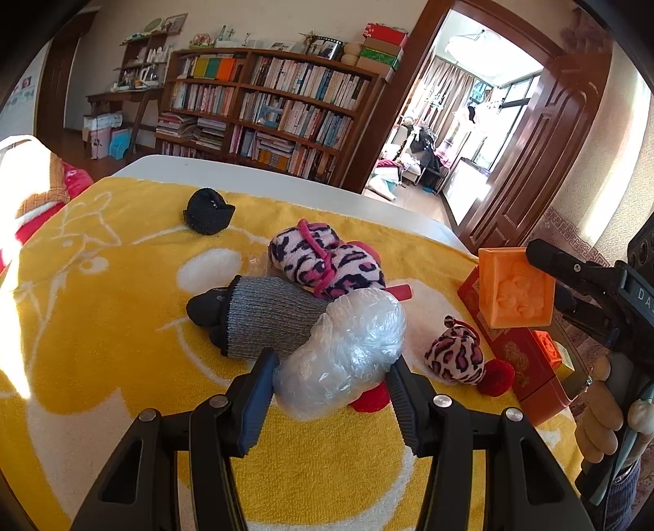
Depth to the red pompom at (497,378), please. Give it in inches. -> roughly 7.8 in
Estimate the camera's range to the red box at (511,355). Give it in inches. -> roughly 9.7 in
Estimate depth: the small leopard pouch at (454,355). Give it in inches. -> roughly 7.8 in
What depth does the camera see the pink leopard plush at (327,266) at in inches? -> roughly 6.6 in
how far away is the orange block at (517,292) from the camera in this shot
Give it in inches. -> roughly 5.6 in
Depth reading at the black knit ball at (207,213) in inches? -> roughly 9.3 in
